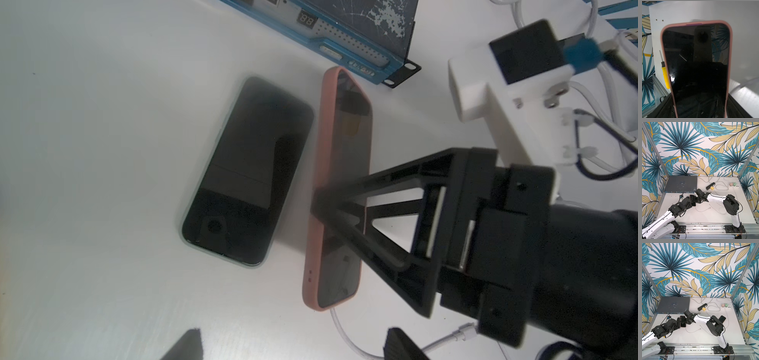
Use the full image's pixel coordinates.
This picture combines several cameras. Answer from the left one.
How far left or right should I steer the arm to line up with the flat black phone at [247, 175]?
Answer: 3.7 cm to the left
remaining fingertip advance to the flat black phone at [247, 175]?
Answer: 13.7 cm
